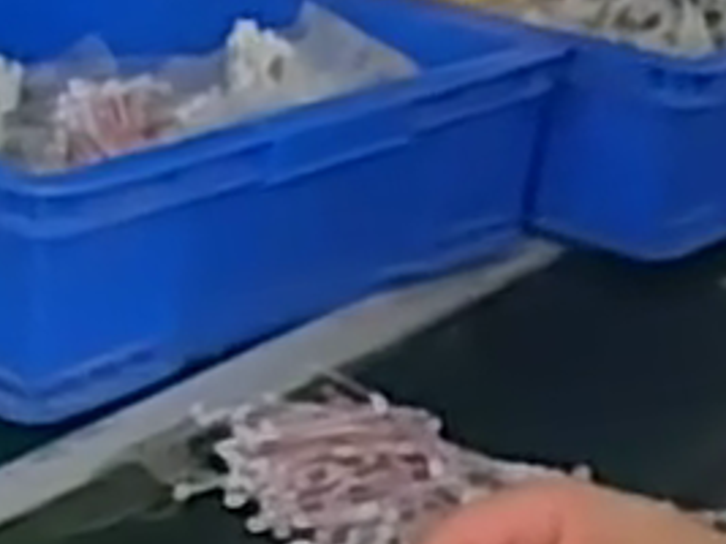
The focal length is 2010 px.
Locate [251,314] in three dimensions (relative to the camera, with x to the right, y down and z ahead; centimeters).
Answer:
(-5.4, 2.0, 99.4)

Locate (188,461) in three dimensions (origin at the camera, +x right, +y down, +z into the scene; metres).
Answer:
(-0.074, 0.081, 0.859)

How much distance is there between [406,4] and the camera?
122.8 cm

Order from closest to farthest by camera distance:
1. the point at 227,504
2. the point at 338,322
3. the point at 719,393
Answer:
the point at 227,504, the point at 338,322, the point at 719,393

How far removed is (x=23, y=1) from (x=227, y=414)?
1.820ft

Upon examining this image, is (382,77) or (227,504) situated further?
(382,77)

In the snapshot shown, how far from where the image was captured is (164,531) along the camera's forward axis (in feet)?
2.671

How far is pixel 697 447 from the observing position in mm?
1180

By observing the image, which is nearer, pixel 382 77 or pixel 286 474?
pixel 286 474

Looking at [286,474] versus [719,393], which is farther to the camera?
[719,393]

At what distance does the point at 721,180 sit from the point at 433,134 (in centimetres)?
19.2

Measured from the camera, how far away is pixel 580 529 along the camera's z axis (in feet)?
2.076

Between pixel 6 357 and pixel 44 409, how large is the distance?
29 mm

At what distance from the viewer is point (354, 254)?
1060mm

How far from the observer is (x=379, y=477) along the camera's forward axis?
0.859 m

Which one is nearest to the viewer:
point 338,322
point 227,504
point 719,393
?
point 227,504

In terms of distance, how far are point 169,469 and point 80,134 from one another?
20.9 cm

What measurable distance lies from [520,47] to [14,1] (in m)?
0.378

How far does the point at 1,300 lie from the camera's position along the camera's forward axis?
871mm

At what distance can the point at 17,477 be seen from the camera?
0.824m

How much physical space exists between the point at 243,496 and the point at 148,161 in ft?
0.530

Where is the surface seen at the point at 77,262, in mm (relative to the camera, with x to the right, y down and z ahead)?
(-122, -5, 864)

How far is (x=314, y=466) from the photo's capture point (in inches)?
33.99
